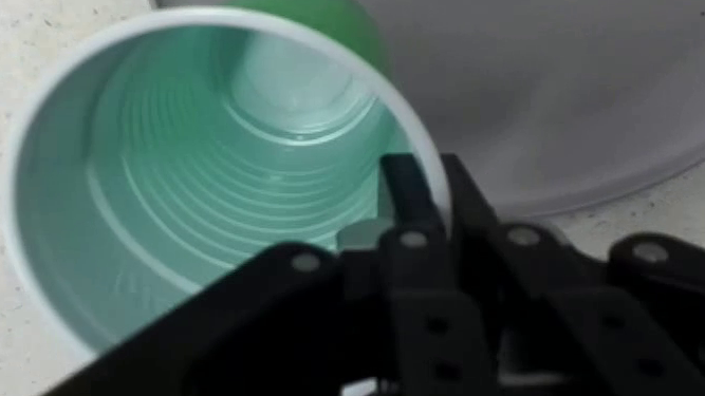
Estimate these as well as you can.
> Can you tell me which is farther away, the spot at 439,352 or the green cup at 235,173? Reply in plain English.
The green cup at 235,173 is farther.
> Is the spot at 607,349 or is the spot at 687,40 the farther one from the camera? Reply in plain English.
The farther one is the spot at 687,40.
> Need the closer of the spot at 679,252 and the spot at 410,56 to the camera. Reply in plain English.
The spot at 679,252 sits closer.
